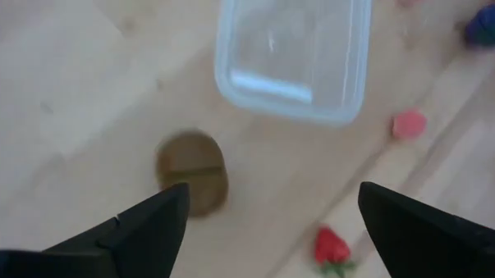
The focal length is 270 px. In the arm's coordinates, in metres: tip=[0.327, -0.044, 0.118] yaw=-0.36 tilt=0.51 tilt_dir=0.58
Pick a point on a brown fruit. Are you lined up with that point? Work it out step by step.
Brown fruit: pixel (191, 171)
Where the gripper would land: (228, 182)
Offset right in the picture ≈ -0.028 m
Offset up in the picture ≈ 0.009 m
Picture right, in the arm's axes = (cos(yaw), sin(yaw)) = (cos(-0.36), sin(-0.36)) = (0.936, -0.352)
Picture up, in the arm's axes = (-sin(yaw), cos(yaw)) = (0.352, 0.936)
Move = offset right × picture right + offset up × picture up = -0.028 × (0.936, -0.352) + 0.009 × (0.352, 0.936) = (-0.023, 0.018) m
Goal = tip + move = (0.327, -0.044) + (-0.023, 0.018) = (0.304, -0.026) m
Distance to move = √((-0.023)² + 0.018²) = 0.029 m
Lined up (within 0.02 m)? 0.029 ≥ 0.02, so no
